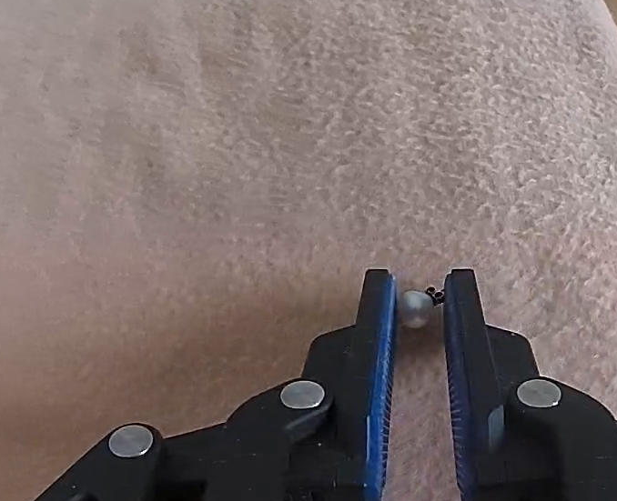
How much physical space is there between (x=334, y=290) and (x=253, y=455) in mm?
76

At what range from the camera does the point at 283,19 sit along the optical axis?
189 millimetres

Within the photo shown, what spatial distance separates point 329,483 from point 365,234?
3.38 inches

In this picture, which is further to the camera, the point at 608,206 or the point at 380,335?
the point at 608,206

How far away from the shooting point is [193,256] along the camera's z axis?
157 mm

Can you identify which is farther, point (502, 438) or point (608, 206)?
point (608, 206)

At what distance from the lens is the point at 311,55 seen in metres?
0.18

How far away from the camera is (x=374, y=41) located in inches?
6.82

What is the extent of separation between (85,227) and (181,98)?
0.06 metres

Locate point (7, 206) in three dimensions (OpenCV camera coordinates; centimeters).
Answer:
(-11.2, -1.1, 18.7)

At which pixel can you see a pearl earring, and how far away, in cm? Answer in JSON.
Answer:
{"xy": [415, 309], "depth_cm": 12.9}

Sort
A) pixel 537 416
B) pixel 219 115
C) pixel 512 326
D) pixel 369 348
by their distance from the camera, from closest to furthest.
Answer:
pixel 537 416, pixel 369 348, pixel 512 326, pixel 219 115

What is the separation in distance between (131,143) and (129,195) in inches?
0.82

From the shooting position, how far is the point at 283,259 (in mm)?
150

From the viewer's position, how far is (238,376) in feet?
0.46

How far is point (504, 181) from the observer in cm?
14.2

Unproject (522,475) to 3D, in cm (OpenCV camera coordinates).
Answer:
(2.6, 3.1, 6.6)

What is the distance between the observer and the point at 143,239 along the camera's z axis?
16.4 centimetres
